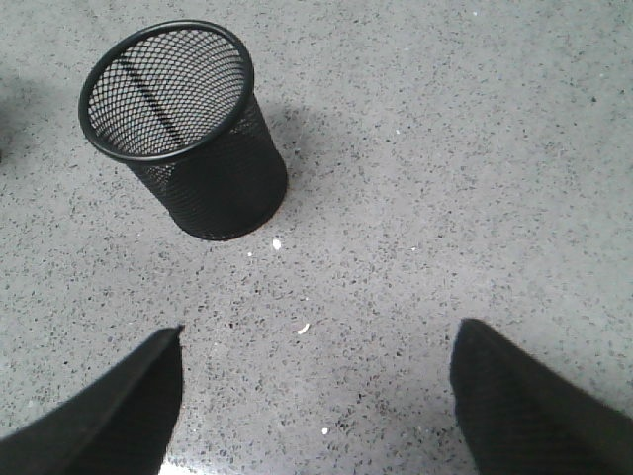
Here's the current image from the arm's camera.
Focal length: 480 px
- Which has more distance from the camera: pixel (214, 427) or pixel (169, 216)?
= pixel (169, 216)
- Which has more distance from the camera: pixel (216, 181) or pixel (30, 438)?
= pixel (216, 181)
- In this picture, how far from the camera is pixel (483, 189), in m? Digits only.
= 0.297
